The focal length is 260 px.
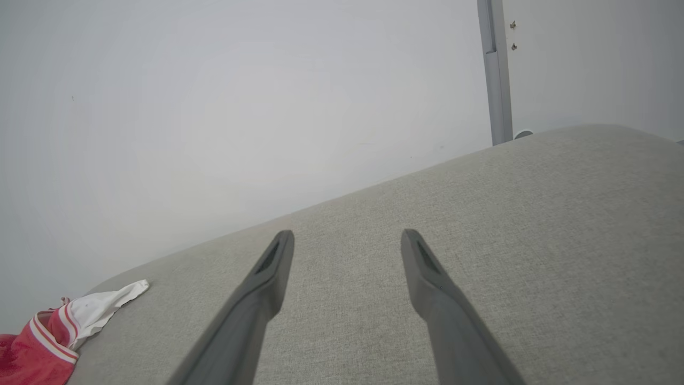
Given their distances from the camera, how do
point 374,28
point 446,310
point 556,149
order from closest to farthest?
point 446,310, point 556,149, point 374,28

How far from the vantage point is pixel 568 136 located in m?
0.36

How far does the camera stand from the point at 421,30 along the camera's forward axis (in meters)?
0.47

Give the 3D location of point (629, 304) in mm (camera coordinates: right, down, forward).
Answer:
(194, 74, 167)

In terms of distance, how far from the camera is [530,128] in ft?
1.94

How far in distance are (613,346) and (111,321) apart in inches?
23.43

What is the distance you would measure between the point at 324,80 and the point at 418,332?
46.4 cm

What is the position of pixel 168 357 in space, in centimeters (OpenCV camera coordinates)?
(-19.1, 18.1, 28.7)

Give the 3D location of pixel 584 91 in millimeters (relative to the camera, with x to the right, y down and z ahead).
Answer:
(528, -224, 550)

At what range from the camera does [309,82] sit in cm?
51.9

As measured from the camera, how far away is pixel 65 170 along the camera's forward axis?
0.61 m

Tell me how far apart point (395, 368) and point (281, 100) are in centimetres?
49.4

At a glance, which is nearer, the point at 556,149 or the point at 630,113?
the point at 556,149

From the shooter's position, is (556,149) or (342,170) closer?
(556,149)

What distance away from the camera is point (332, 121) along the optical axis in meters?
0.56

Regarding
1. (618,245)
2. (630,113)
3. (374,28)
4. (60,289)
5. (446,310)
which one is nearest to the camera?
(446,310)

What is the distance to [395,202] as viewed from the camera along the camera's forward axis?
0.36 metres

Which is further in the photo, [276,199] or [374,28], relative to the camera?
[276,199]

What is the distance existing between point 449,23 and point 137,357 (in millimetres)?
686

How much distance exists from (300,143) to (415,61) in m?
0.28

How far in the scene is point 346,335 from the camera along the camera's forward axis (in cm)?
22.7

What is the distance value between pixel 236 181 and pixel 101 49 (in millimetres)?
360

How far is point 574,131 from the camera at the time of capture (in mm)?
362
